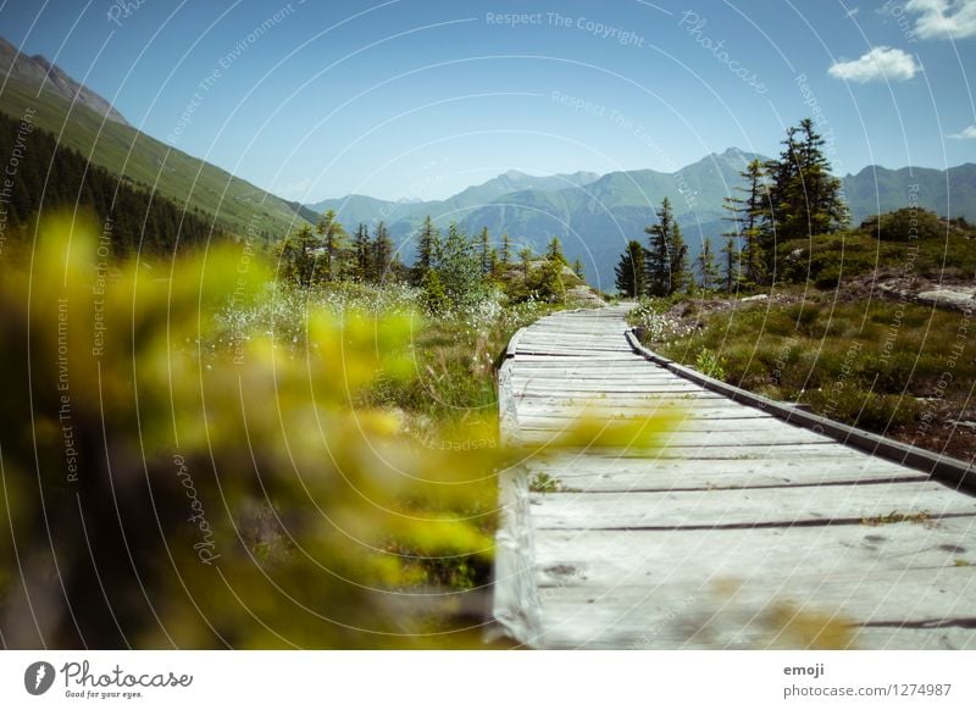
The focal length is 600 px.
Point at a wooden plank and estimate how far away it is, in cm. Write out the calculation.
Location: (713, 473)
Endpoints: (530, 470), (921, 473)
Span in pixels = √((921 − 530)² + (473 − 470)²) = 391 px
True span ≈ 110.0 cm
Depth = focal length × true span / span in pixels = 600 × 110.0 / 391 = 168.8 cm
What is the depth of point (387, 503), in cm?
65.1
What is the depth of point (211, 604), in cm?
60.3
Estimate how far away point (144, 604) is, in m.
0.610
